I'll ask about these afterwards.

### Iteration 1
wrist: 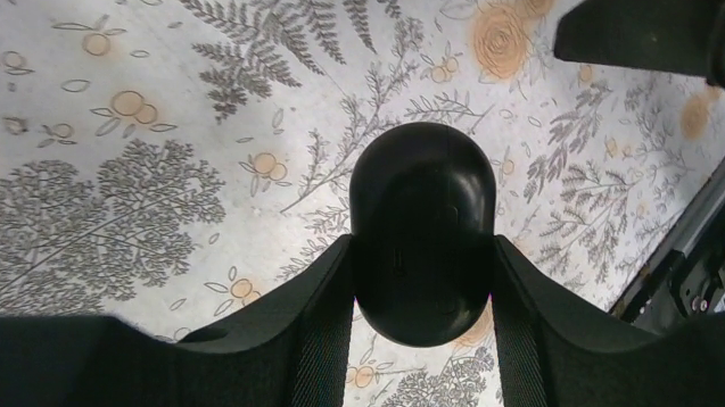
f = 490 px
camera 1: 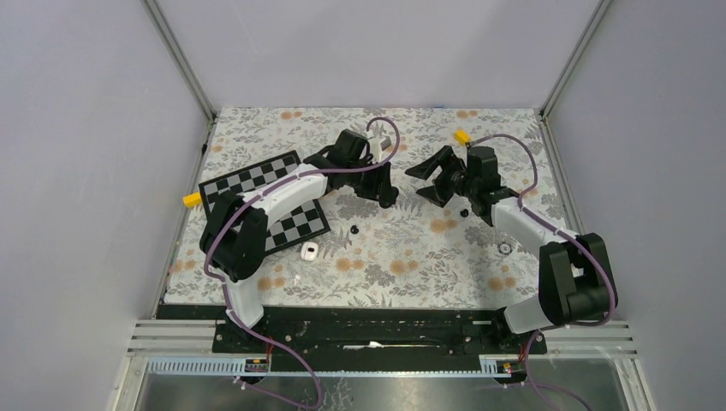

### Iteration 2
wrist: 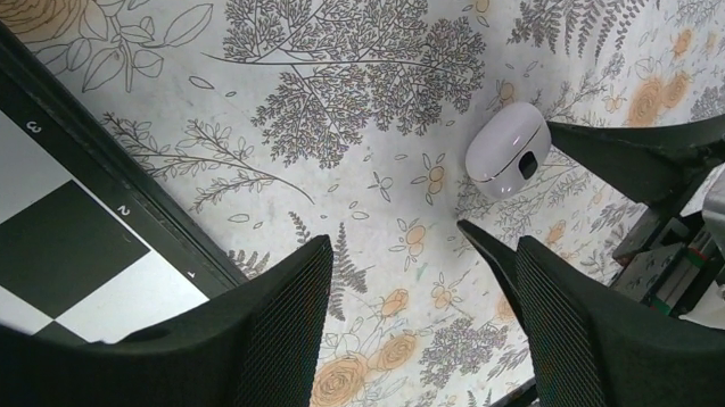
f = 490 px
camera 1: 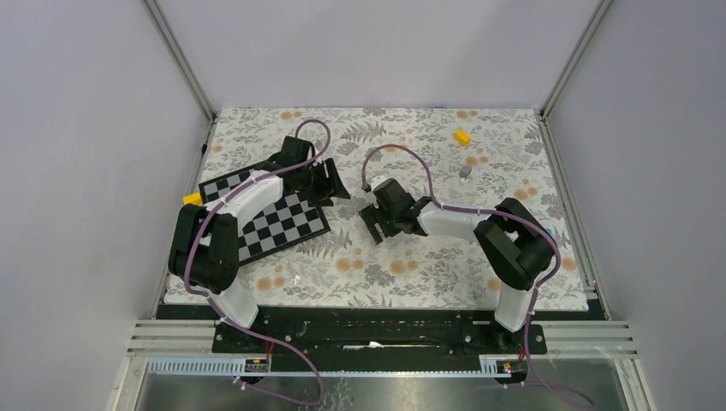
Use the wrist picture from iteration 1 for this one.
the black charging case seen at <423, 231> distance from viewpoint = 12 cm
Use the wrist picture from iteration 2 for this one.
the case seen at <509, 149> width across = 5 cm
